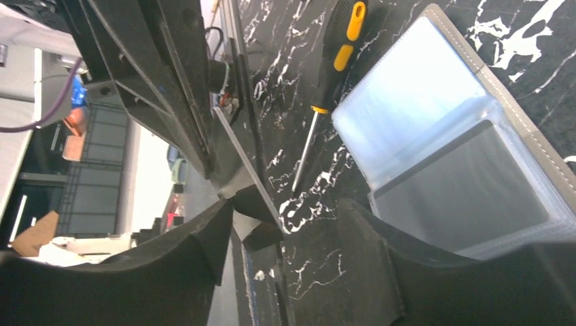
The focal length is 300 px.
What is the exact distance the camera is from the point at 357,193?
0.24m

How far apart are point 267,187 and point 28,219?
113.70 inches

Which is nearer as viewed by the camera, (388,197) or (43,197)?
(388,197)

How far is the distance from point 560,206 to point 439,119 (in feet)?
0.23

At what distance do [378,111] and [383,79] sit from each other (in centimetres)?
2.1

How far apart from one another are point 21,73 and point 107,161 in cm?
148.0

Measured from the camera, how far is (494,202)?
0.14 meters

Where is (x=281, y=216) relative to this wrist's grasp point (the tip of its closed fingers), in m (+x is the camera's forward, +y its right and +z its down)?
(0.194, -0.006, 0.039)

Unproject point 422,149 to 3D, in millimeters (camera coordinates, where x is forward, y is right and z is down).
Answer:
(174, 80, -10)

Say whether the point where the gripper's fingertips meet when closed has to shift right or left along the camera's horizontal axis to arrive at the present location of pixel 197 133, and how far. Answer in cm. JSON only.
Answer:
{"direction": "left", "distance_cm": 4.5}

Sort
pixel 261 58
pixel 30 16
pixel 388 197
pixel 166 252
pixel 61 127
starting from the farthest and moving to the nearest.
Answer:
pixel 61 127, pixel 261 58, pixel 30 16, pixel 388 197, pixel 166 252

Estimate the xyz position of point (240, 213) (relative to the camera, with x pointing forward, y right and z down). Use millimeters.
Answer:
(146, -24, 24)

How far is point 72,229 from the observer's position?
79.81 inches

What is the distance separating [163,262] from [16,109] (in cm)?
362.8

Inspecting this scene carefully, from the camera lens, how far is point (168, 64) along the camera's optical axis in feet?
0.48

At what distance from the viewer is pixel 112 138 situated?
99.24 inches

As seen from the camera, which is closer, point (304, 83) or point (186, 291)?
point (186, 291)

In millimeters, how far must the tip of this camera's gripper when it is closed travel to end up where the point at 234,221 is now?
27

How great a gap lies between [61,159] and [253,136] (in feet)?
9.66

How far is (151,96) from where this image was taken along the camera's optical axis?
0.16 meters

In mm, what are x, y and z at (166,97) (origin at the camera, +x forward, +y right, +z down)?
(146, -61, -34)

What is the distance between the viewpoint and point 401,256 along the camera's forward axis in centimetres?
7.1

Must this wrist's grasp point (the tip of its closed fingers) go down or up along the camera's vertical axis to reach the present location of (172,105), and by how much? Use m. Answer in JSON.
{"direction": "up", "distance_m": 0.049}

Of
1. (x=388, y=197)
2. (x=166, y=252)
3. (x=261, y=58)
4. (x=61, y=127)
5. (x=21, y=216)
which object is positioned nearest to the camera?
(x=166, y=252)

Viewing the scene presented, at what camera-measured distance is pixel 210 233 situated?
0.348 ft

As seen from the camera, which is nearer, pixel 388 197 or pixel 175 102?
pixel 175 102

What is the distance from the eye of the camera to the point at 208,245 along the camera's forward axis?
0.333 ft
